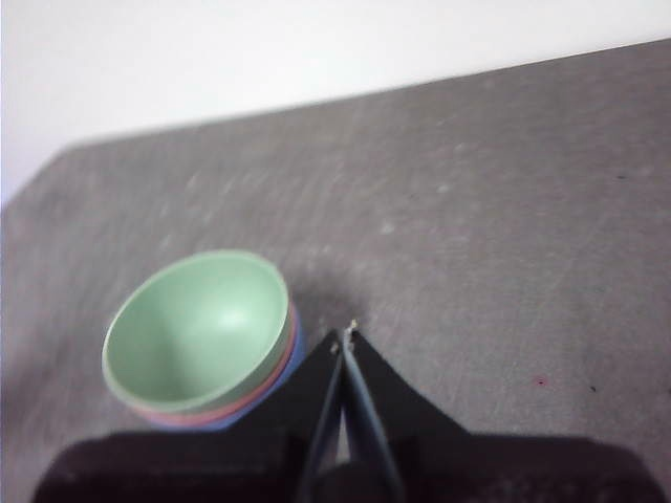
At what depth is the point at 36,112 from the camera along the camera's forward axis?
0.958 meters

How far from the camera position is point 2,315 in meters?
0.644

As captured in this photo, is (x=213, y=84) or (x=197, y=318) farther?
(x=213, y=84)

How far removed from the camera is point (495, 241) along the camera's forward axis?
0.490 m

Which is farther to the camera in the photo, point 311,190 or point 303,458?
point 311,190

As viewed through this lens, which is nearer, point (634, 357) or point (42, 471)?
point (634, 357)

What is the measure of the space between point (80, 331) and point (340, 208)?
1.154ft

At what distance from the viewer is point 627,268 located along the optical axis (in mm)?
424

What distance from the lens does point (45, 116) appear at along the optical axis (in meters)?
0.963

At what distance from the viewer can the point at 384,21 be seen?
0.719m

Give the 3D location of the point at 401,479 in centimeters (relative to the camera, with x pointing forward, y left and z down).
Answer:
(6.9, -0.8, 3.3)

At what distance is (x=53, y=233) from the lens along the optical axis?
76.2 cm

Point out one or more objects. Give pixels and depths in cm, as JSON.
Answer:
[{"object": "green bowl", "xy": [196, 327], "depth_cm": 46.5}]

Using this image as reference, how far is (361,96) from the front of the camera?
797mm

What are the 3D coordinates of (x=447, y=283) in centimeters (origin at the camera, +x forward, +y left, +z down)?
(47.2, -10.3, 3.3)

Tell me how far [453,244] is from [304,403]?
436 millimetres

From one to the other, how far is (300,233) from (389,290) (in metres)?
0.158

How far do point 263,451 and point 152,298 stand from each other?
0.403 meters
